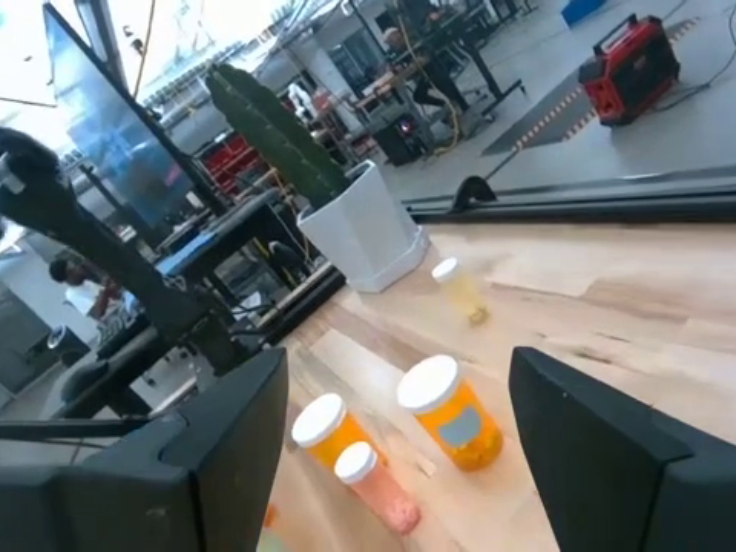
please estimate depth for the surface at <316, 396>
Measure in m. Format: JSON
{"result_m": 0.548}

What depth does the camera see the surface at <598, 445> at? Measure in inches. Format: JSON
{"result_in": 2.8}

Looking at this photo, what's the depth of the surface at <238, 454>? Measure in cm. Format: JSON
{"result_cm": 7.8}

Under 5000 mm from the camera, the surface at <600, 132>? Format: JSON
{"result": true}

